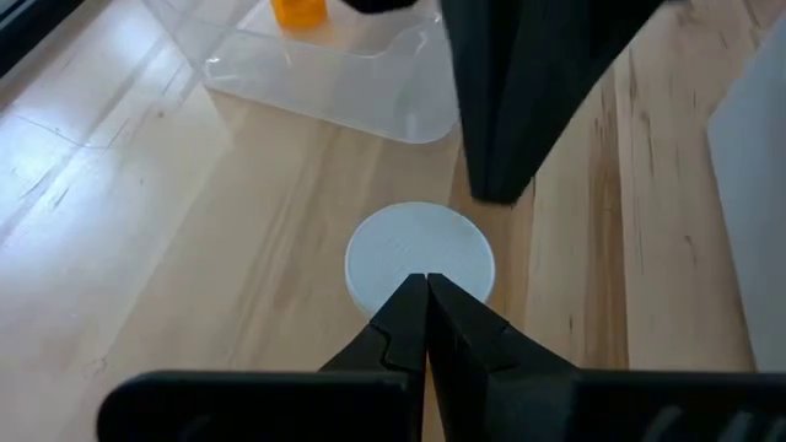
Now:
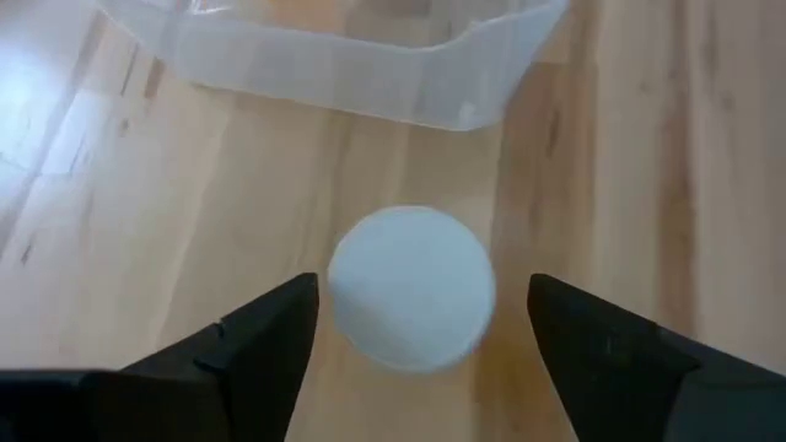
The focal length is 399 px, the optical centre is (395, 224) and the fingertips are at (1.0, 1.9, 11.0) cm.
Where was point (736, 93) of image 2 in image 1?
[651, 113]
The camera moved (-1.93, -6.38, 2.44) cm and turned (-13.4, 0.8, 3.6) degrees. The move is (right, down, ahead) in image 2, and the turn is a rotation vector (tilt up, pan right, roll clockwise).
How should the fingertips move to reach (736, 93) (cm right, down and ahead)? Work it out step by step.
Same point in image 1: (651, 113)
Lens distortion: small
Without the rotation = (651, 113) rotated by (13.4, -0.8, -3.6) degrees = (658, -13)
Disparity in y = -13 − 93 = -106 px
Pixels from centre = -13 − 224 = -237 px
Depth = (focal length × move down − pixels from centre × move ahead) ÷ disparity = (399 × (-6.38) − (-237) × 2.44) ÷ (-106) = (-2545.62 − (-578.28)) ÷ (-106) = -1967.34 ÷ (-106) = 18.6 cm
Right of the camera ≈ 16.1 cm
Down from the camera ≈ -6.2 cm
Offset = (right, down, depth) − fingertips = (16.1, -6.2, 18.6) − (1.0, 1.9, 11.0) = (15.1, -8.1, 7.6) cm
Between the fingers? no
